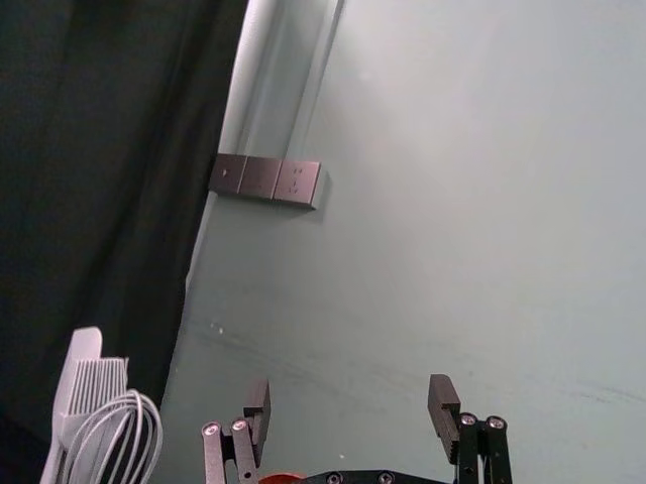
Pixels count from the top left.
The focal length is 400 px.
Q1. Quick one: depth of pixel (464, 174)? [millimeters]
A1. 696 millimeters.

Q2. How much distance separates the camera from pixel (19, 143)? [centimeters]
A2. 64.1 centimeters.

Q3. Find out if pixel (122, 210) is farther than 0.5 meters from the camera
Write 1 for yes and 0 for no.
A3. 1

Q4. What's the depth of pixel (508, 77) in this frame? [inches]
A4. 27.2 inches.

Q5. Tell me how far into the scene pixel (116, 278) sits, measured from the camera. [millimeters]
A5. 796 millimeters.

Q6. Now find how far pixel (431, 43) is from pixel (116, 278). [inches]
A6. 30.4 inches.

